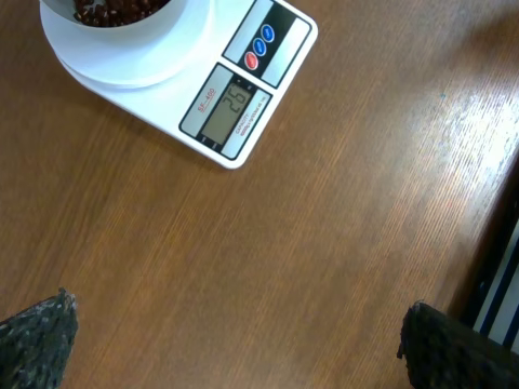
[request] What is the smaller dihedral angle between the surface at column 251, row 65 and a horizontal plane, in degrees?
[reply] ~8 degrees
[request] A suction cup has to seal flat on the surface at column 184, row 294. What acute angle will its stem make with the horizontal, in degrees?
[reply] ~90 degrees
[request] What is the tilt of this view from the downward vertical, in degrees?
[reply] ~6 degrees
